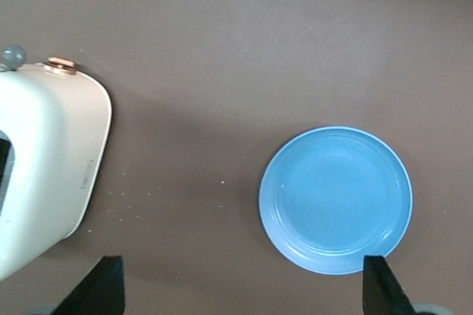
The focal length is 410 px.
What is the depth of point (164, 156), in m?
0.551
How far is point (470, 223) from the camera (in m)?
0.553
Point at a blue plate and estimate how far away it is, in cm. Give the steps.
Position in the image: (335, 189)
Edge pixels: (260, 200), (411, 200)
Apparent size = 411 - 260 = 151 px
True size: about 19.9 cm
Depth = focal length * true size / apparent size = 410 * 19.9 / 151 = 54.0 cm
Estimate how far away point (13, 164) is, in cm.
38.9
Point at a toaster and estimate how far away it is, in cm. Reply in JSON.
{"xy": [28, 122], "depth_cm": 38.5}
